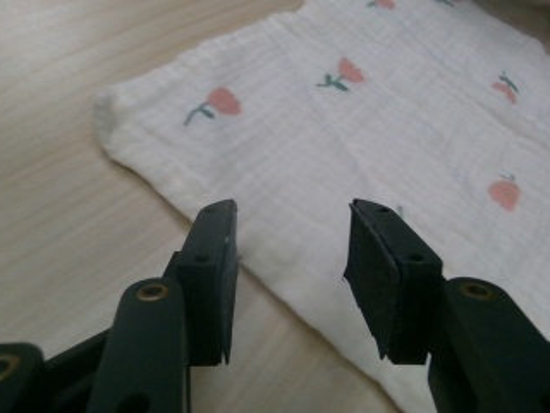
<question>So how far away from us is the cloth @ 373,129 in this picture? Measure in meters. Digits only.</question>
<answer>0.187</answer>
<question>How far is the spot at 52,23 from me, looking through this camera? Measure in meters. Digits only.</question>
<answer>0.167</answer>
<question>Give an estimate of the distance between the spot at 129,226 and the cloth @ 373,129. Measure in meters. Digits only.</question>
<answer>0.123</answer>
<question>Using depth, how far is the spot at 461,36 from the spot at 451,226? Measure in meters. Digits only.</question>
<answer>0.158</answer>
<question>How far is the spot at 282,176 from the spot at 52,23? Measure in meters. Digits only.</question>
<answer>0.128</answer>
